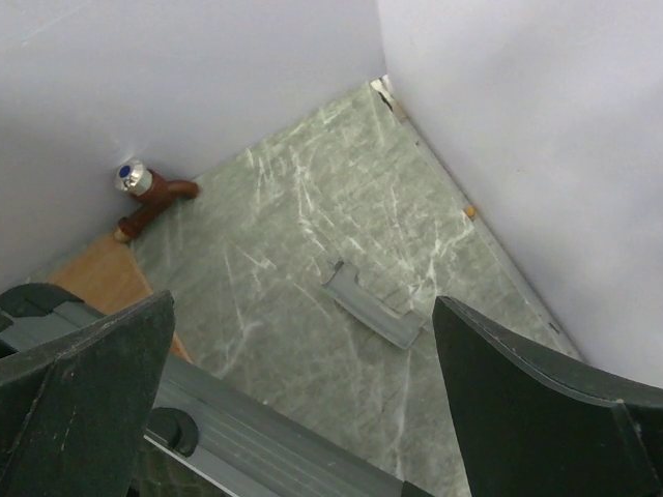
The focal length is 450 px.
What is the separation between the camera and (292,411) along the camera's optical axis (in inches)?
16.95

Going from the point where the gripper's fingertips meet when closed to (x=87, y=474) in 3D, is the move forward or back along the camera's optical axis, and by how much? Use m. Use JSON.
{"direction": "back", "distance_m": 0.057}

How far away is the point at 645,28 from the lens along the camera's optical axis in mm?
181

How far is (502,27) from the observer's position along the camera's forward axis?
27.0 cm

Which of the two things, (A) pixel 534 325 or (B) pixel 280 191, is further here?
(B) pixel 280 191

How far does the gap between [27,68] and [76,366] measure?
0.35 metres

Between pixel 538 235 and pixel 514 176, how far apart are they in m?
0.06

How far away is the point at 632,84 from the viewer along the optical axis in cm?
20.3

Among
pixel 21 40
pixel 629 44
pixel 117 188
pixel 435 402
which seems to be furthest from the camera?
pixel 117 188

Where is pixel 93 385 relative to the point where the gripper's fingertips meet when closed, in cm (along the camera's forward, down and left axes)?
(-5.4, 1.2, 4.1)

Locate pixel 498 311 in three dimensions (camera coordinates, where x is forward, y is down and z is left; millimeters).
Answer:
(424, 59, -156)

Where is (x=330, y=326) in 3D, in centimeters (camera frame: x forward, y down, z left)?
(44.9, 7.8, 0.1)

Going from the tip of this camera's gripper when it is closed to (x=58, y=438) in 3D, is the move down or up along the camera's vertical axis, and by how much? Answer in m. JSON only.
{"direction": "down", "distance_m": 0.018}

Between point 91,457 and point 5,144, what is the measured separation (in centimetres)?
39.7

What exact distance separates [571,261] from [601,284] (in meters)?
0.03

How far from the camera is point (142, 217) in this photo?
0.51m

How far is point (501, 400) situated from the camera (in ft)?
0.31

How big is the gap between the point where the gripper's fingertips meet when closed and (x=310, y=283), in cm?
31.8

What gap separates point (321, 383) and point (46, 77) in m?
0.36

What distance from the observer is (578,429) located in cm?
6.6

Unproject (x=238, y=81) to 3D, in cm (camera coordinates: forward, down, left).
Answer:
(44.7, -16.8, 9.4)

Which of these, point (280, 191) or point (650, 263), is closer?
point (650, 263)

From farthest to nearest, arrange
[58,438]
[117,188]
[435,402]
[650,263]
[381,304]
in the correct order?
[117,188] → [381,304] → [435,402] → [650,263] → [58,438]

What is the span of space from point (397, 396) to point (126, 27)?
0.39 meters

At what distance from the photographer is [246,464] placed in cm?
21.2

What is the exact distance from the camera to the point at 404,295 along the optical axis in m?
0.45

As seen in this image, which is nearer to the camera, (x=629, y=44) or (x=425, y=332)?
(x=629, y=44)
